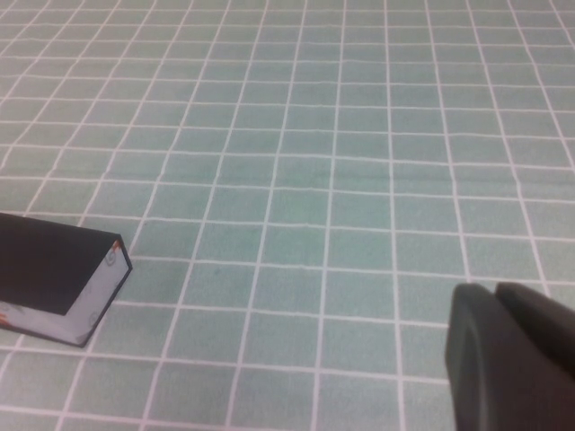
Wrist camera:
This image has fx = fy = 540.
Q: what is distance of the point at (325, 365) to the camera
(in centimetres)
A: The camera is 33.1 cm from the point at (325, 365).
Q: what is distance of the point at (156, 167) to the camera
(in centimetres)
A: The camera is 47.0 cm from the point at (156, 167).
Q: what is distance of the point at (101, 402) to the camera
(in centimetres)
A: The camera is 32.1 cm from the point at (101, 402).
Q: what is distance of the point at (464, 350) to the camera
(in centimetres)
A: The camera is 10.6 cm from the point at (464, 350).
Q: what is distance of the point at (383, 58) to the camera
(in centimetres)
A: The camera is 58.0 cm from the point at (383, 58).
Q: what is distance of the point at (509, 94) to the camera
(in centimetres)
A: The camera is 52.3 cm from the point at (509, 94).
